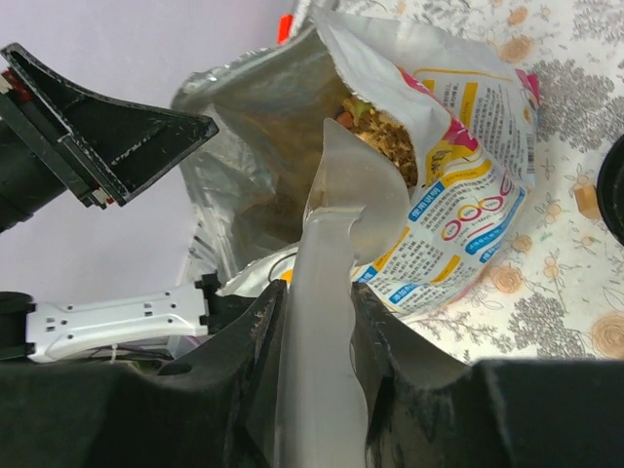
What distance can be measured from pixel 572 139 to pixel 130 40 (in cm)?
63.7

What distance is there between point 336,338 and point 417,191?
17.6 cm

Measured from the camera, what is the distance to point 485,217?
305 mm

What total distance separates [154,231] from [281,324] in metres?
0.76

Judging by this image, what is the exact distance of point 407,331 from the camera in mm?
96

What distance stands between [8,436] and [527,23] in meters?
0.55

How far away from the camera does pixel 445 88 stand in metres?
0.28

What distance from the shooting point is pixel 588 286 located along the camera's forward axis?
37.7 centimetres

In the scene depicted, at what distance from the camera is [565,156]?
0.41 m

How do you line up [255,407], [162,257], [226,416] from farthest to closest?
[162,257] → [255,407] → [226,416]

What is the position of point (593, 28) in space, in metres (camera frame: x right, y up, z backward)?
(0.275, 0.200, -0.403)

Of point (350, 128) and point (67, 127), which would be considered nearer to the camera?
point (67, 127)

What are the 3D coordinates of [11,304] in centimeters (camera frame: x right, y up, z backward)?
(-33.9, -8.0, -47.8)

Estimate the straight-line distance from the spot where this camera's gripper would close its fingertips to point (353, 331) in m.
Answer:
0.03

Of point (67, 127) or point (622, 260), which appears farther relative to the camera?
point (622, 260)

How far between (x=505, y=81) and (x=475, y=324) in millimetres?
253

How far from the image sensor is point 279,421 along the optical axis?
10.9 centimetres

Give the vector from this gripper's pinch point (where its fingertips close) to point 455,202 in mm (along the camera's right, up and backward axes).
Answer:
(99, 42, -146)

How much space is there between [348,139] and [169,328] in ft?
1.35

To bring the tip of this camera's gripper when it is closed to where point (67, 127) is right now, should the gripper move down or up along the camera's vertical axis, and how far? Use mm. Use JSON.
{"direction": "up", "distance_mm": 81}

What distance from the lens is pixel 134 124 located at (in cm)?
26.7

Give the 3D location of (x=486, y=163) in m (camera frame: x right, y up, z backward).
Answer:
(0.106, 0.043, -0.255)

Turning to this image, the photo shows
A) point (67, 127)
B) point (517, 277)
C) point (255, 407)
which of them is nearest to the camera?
point (255, 407)

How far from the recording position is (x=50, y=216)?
0.69m

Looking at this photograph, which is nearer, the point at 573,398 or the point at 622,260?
the point at 573,398

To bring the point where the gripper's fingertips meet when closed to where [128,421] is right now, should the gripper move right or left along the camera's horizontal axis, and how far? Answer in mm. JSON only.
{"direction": "left", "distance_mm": 19}

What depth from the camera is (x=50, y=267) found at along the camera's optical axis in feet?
2.35
